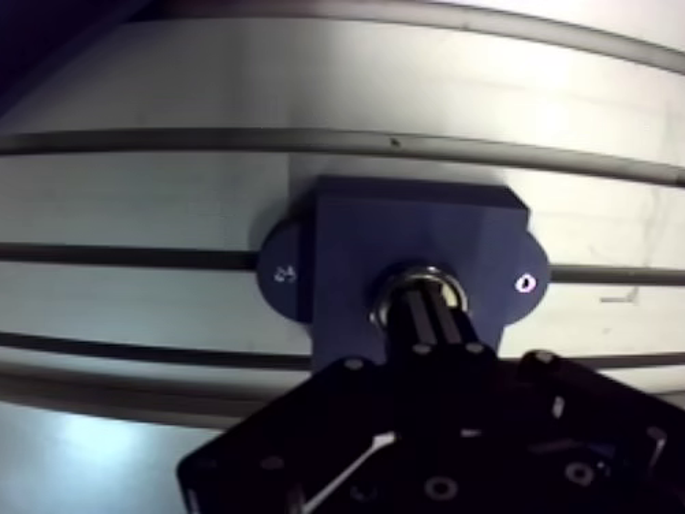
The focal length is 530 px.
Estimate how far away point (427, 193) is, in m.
0.181
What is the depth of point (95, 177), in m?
0.193
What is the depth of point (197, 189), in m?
0.196
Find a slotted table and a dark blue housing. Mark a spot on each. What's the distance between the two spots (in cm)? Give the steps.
Slotted table: at (96, 178), depth ≈ 19.3 cm
Dark blue housing: at (342, 246), depth ≈ 17.9 cm
Offset across the image ≈ 10.1 cm
Depth offset = 19.3 - 17.9 = 1.4 cm
Distance = √(offset across the image² + depth offset²) = √(10.1² + 1.4²) = 10.2 cm
